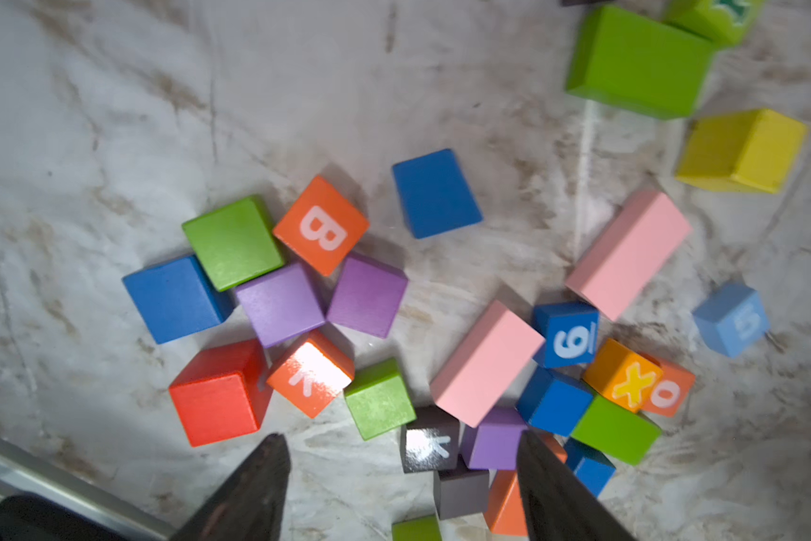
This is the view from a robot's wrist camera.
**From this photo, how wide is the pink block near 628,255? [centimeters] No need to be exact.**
Maybe 3 centimeters.

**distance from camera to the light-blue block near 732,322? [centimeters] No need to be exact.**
The light-blue block near 732,322 sits about 18 centimeters away.

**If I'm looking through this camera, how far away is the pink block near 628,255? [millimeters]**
The pink block near 628,255 sits about 162 millimeters away.

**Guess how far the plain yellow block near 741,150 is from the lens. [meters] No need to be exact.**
About 0.14 meters.

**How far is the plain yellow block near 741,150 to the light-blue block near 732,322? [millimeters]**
Somewhere around 98 millimeters.

